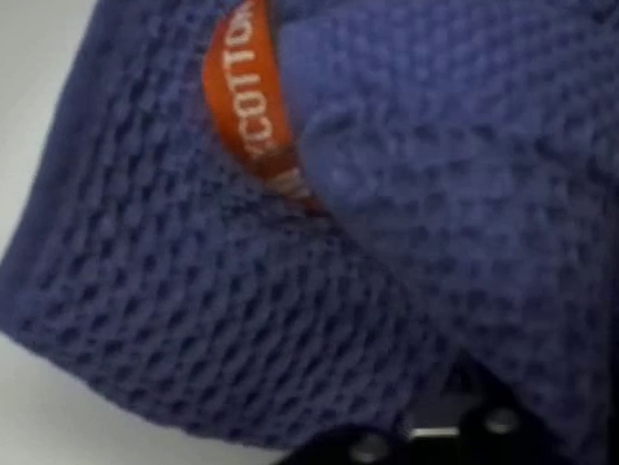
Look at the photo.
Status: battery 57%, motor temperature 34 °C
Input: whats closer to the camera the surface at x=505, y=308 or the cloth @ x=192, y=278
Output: The surface at x=505, y=308.
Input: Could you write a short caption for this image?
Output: A close-up of a waffle-textured fabric with a bright tag peeking out of its fold.
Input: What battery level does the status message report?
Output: The battery level is reported as 57%.
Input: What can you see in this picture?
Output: A folded, textured purple-blue cloth with an orange label lies on a pale surface, with dark gripper parts at the bottom edge.
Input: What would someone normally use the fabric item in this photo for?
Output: A textured cloth like this is normally used for drying or wiping things.
